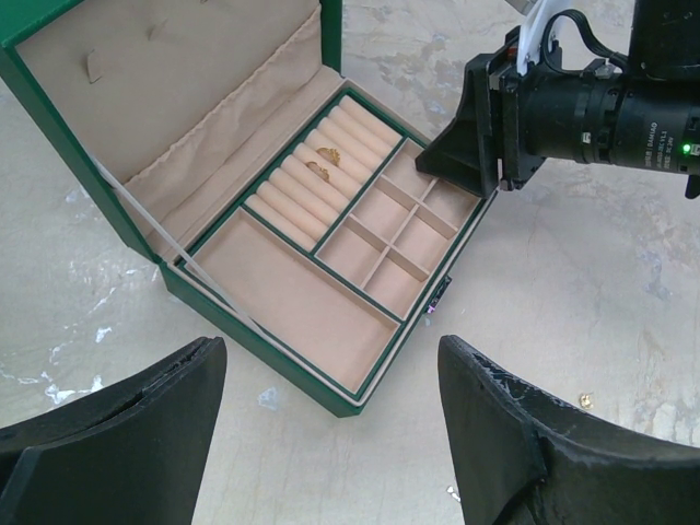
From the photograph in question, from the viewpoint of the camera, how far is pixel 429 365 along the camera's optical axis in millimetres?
403

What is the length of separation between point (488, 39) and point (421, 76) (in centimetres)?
11.6

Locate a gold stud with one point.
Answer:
[584, 401]

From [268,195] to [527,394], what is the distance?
0.294 metres

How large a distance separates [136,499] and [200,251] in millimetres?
261

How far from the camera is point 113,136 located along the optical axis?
0.833 feet

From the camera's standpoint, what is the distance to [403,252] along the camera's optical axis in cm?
37.8

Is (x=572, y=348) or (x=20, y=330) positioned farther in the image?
(x=572, y=348)

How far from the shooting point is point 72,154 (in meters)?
0.233

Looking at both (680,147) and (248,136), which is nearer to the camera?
(680,147)

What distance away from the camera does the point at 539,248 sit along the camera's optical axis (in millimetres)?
473

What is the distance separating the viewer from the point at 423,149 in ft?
1.345

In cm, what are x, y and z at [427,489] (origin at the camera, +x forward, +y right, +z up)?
(36.8, 6.1, -18.0)

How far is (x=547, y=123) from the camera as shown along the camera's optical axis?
0.986ft

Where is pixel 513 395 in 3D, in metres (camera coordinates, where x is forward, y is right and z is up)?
(0.093, 0.033, -0.027)

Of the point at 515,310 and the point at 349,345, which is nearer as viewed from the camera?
the point at 349,345

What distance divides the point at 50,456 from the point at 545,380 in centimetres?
43.2

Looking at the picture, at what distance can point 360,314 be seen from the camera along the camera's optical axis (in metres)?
0.352
